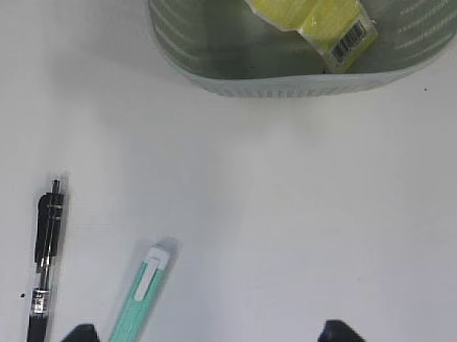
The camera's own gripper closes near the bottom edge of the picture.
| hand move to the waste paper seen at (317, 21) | right: 0.071 m, up: 0.060 m, forward: 0.222 m |
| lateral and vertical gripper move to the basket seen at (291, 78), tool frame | right: 0.041 m, up: 0.041 m |
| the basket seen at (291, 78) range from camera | 0.227 m |
